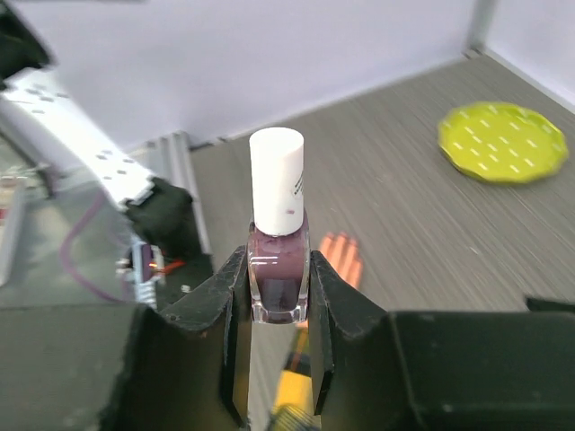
Q: Does the width of the nail polish bottle exceed 3cm? Yes or no?
A: No
Q: Would the white cap go between two walls 3.5cm apart? Yes or no?
A: Yes
Q: Measure longest side of the nail polish bottle. Answer in a sentence.
A: Based on the photo, the length of the nail polish bottle is estimated at 6.5cm.
Q: Okay, and how long is the white cap? Answer in a sentence.
A: Along its longest axis, the white cap measures 3.3cm.
Q: The nail polish bottle — depth? Answer in a sentence.
A: The nail polish bottle sits 11.1cm from the camera.
